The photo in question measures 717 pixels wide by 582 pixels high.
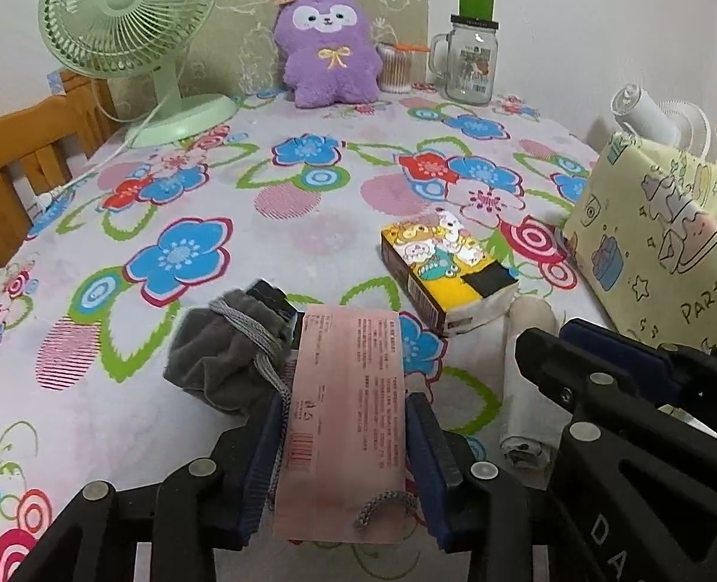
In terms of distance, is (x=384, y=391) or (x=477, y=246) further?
(x=477, y=246)

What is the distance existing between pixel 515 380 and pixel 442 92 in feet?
1.768

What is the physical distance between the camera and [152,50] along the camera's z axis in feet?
0.995

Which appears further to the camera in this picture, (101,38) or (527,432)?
(101,38)

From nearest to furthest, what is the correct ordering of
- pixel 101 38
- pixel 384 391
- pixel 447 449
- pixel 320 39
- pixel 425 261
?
pixel 447 449
pixel 384 391
pixel 425 261
pixel 101 38
pixel 320 39

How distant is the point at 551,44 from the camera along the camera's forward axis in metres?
0.549

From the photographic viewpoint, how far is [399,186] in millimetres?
300

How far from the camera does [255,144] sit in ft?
1.226

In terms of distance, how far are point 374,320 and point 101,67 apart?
1.413 feet

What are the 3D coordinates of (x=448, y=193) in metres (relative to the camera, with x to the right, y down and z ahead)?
(0.076, -0.082, 0.295)

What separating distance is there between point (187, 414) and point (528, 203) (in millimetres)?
301

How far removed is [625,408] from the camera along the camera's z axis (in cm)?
6.5

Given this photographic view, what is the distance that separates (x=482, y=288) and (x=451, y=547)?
0.140 metres

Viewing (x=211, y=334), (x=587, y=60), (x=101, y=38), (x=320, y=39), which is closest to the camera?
(x=211, y=334)

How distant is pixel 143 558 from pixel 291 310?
135mm

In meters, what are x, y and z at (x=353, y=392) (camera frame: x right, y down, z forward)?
(-0.002, 0.035, 0.123)

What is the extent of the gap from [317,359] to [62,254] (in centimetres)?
28.1

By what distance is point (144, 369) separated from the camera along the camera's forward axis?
0.174 m

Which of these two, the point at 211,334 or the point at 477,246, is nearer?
the point at 211,334

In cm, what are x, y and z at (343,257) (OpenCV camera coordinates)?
(-0.9, -2.2, 23.6)

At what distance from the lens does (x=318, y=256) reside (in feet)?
0.778

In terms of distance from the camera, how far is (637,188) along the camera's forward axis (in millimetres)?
157

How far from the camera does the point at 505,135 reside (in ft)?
1.334
